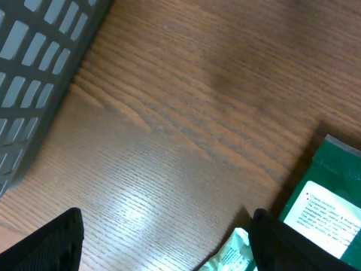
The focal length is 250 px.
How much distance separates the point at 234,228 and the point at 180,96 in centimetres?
15.4

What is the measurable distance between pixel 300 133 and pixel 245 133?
55 mm

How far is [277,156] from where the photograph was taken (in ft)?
0.86

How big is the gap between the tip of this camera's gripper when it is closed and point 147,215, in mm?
192

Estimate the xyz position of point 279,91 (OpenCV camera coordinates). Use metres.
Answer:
(0.102, -0.045, 0.259)

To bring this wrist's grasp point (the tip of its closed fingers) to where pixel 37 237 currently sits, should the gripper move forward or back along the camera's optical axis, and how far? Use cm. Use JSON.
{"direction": "back", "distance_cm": 2.8}

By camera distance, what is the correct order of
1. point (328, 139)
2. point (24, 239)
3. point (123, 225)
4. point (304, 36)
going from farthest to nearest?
point (123, 225) > point (304, 36) > point (328, 139) > point (24, 239)

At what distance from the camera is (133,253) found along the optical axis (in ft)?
0.91

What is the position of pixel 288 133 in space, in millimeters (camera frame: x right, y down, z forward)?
(111, -3, 259)

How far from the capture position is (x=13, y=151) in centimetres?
22.2

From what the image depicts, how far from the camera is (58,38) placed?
197 millimetres

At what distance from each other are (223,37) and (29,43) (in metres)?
0.18

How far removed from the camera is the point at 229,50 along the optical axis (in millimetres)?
262

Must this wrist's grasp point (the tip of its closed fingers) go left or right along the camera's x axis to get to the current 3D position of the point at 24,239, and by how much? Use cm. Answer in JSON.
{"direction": "left", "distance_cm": 3.7}

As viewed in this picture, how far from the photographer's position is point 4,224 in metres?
0.29

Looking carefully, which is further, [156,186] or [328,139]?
[156,186]

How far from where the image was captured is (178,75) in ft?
0.88

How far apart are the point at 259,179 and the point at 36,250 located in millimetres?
235

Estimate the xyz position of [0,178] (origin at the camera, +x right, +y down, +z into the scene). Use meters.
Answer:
(-0.175, 0.041, 0.224)

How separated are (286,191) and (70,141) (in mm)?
246

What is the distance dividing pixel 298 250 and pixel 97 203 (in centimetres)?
25.6

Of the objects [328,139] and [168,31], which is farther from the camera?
[168,31]

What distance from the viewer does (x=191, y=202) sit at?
0.27m

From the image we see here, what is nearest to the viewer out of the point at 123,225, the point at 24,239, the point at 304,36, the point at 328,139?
the point at 24,239

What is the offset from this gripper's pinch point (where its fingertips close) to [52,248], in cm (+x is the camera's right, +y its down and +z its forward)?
(-3.2, 0.1, -2.3)

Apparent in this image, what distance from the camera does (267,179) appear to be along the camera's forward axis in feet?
0.86

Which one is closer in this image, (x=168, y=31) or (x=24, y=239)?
(x=24, y=239)
